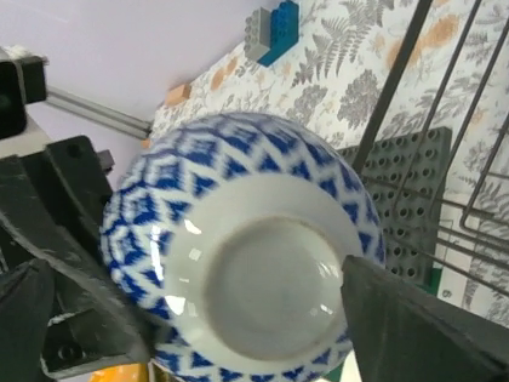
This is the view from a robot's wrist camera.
The true width of the blue-and-white patterned bowl is 8.8 centimetres.
